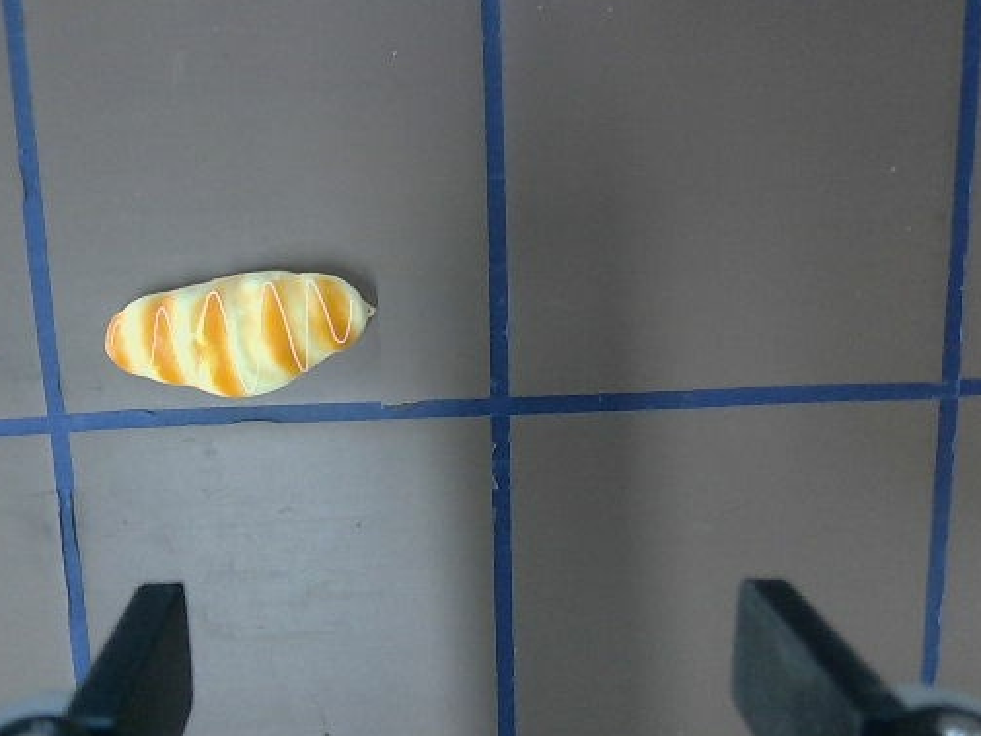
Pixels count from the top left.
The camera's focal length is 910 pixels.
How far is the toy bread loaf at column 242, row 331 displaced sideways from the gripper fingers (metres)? left by 0.094
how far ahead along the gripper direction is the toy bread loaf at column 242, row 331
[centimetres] 29.3
